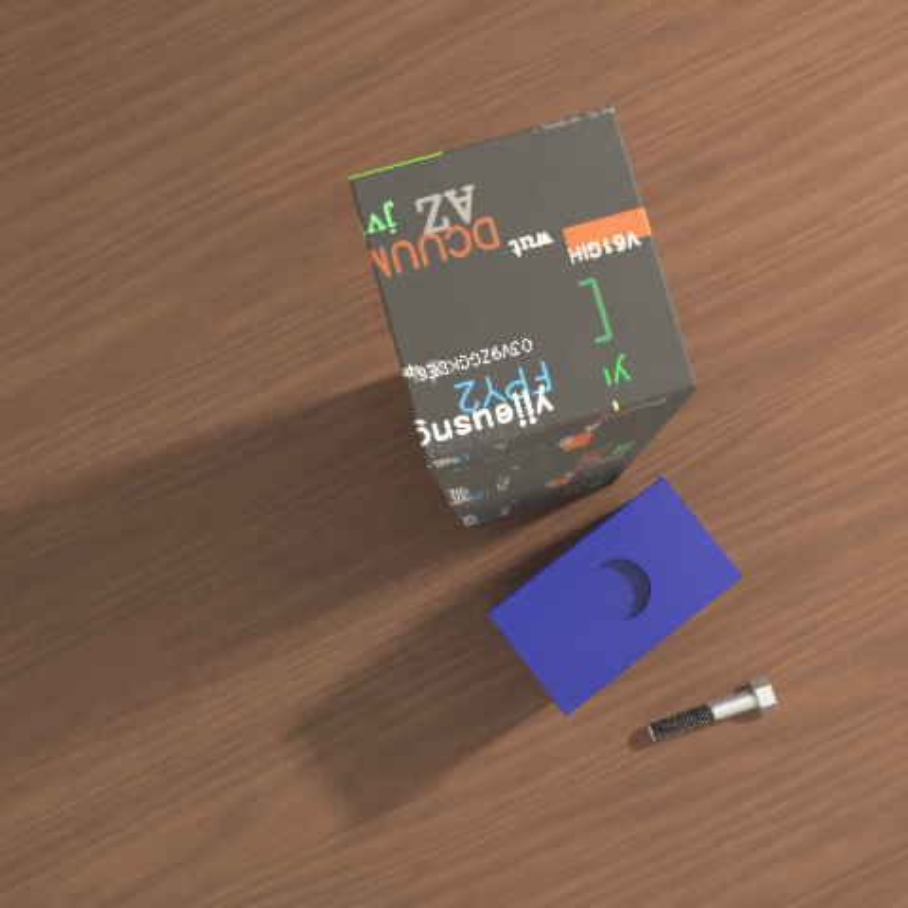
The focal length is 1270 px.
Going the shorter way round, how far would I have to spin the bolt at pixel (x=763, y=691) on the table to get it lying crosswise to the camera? 18°.
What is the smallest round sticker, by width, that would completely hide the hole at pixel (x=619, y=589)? 2 cm.
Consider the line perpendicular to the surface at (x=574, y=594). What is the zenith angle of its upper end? 0°.
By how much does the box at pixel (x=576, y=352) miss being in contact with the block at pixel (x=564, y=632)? 1 cm.
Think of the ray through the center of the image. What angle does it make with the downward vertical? 7°.
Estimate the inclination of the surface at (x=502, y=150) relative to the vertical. 89°.
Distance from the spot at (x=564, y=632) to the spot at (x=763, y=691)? 11 cm.
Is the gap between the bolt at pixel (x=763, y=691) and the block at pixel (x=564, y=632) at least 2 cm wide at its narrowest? Yes.
